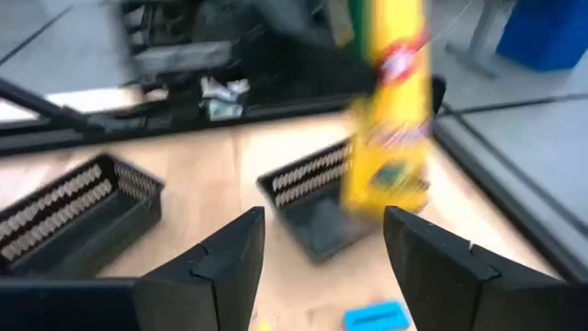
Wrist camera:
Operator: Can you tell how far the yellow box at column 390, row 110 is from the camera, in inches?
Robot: Roughly 5.1 in.
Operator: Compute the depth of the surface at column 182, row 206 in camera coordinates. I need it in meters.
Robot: Roughly 0.367 m.
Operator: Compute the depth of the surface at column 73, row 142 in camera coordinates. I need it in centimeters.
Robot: Roughly 44.6 cm.
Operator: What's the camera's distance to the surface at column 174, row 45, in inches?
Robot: Roughly 6.0 in.
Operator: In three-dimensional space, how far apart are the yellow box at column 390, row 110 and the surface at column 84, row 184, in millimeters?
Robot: Roughly 363 mm.
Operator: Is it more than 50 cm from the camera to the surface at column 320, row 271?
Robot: Nope.
